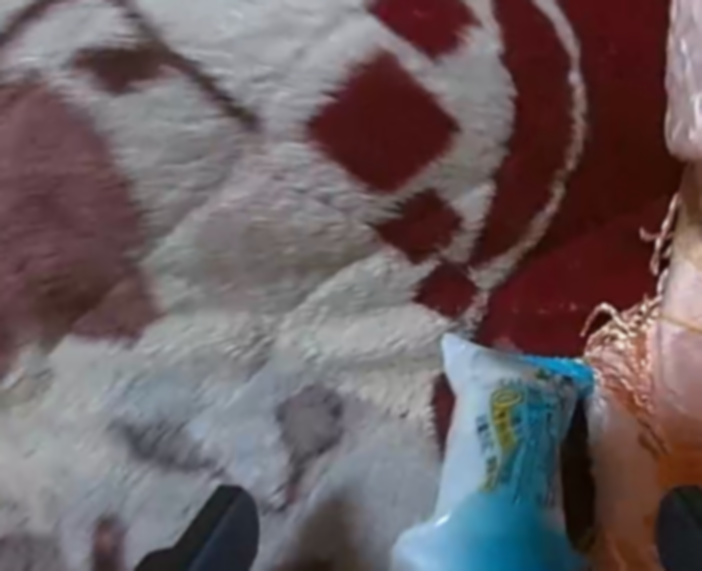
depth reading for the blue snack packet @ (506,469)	12 cm
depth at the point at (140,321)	17 cm
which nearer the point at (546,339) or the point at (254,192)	The point at (254,192)
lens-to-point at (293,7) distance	13 cm
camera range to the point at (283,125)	14 cm
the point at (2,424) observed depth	15 cm
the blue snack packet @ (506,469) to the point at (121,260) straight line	12 cm
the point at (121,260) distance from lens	15 cm
